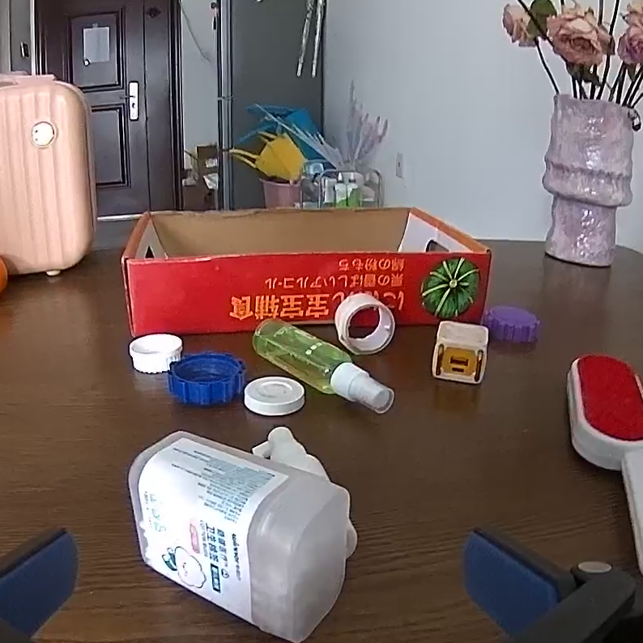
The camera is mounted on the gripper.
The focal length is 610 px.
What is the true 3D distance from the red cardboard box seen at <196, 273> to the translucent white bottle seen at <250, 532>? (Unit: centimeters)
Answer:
32.6 cm
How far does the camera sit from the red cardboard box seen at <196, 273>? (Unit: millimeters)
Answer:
496 mm
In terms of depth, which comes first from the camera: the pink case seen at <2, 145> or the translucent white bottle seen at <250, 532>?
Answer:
The translucent white bottle
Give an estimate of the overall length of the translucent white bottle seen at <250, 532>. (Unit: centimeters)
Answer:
9.2 cm
